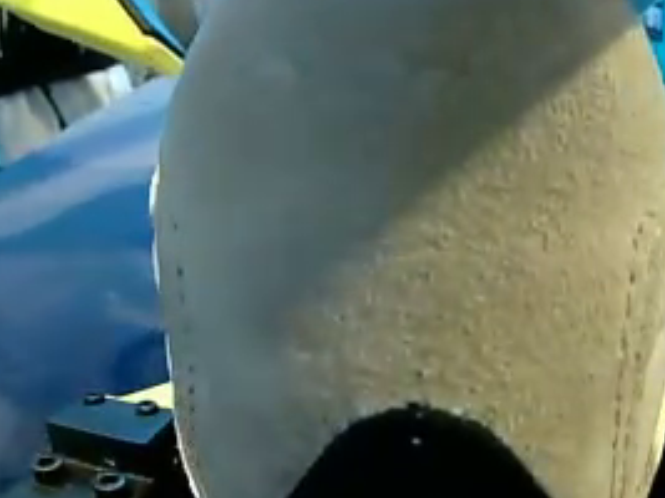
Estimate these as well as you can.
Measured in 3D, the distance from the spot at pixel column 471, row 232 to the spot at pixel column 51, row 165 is 0.432 m.
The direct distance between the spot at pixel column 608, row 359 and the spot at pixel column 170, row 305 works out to 0.056 m.
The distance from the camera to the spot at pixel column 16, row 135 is 1.042 m.
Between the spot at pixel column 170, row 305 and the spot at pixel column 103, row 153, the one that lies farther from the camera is the spot at pixel column 103, row 153.
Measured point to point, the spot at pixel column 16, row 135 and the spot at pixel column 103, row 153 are 0.854 m apart.
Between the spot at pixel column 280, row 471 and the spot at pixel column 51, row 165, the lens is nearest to the spot at pixel column 280, row 471.
